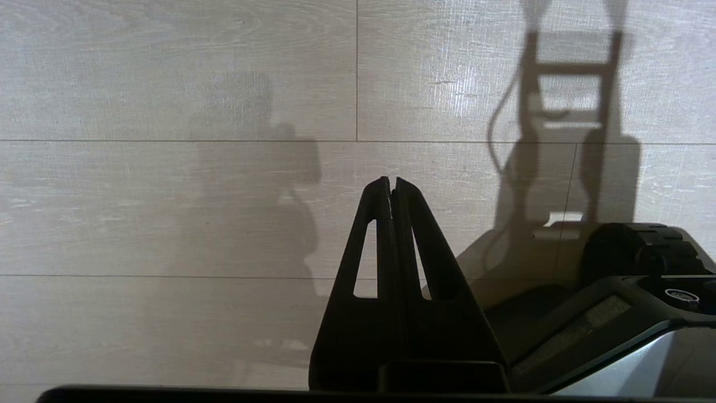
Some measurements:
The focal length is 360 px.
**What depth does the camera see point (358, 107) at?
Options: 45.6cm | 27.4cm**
45.6cm

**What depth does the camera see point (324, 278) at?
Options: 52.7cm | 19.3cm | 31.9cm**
52.7cm

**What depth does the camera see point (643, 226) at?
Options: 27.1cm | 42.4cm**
42.4cm

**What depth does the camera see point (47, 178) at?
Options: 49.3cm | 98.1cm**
49.3cm

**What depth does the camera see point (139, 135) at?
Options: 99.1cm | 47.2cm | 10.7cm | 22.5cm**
47.2cm

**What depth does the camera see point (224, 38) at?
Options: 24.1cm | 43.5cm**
43.5cm

